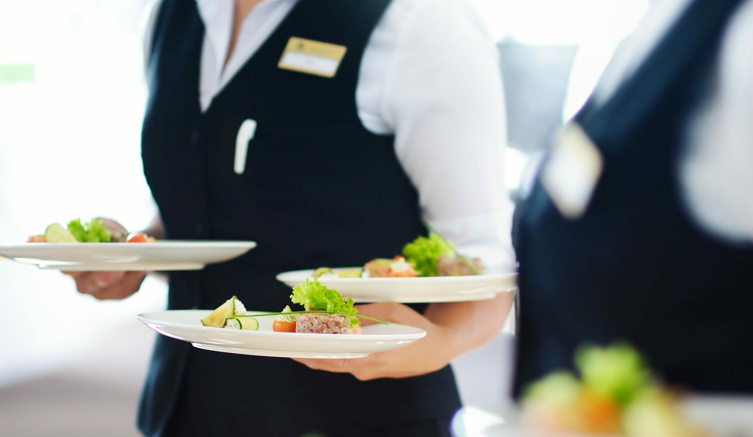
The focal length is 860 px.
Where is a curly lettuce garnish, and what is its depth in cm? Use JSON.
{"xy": [613, 371], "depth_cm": 62.6}
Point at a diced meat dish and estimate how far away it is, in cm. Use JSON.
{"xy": [322, 323], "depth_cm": 77.8}
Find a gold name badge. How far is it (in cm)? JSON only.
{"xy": [312, 57], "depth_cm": 116.1}
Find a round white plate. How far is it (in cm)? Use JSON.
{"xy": [278, 341], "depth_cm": 67.6}
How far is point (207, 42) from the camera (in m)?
1.275
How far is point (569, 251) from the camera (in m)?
0.702
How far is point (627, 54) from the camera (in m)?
0.673
